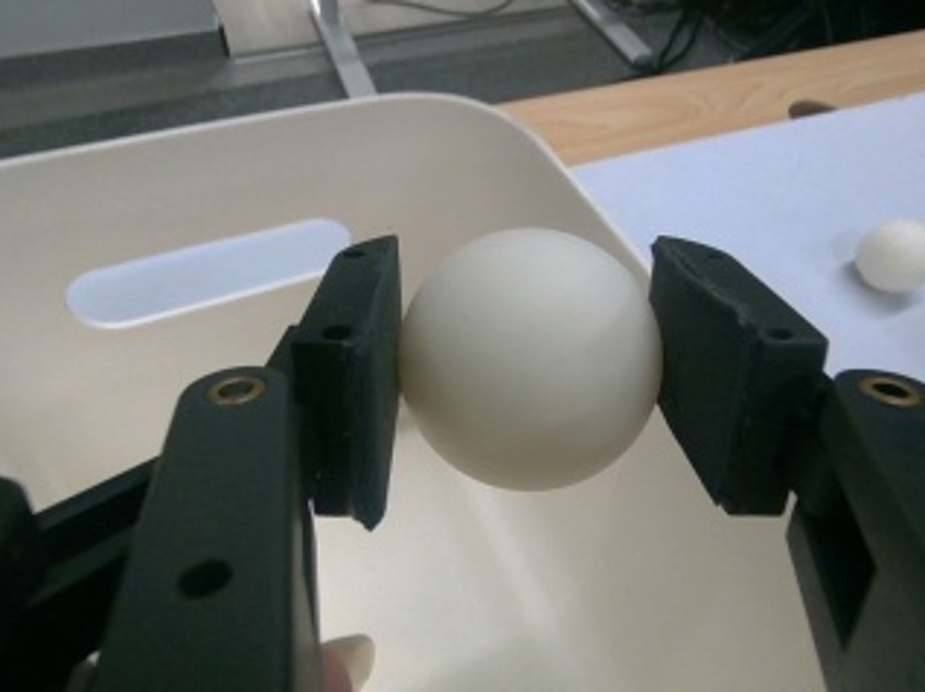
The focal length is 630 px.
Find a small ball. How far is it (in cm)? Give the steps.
Position in the image: (897, 254)
Endpoints: (879, 292), (915, 221)
Span in pixels = sqrt((915 - 879)^2 + (292 - 221)^2) = 80 px
True span: about 4.0 cm
Distance from the camera = focal length * true span / span in pixels = 630 * 4.0 / 80 = 31.5 cm
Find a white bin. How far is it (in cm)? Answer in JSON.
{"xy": [47, 356], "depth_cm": 18.6}
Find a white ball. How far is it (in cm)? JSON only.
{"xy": [530, 356], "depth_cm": 10.0}
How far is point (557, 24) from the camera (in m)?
1.899
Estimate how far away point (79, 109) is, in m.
1.457
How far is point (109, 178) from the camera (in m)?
0.158
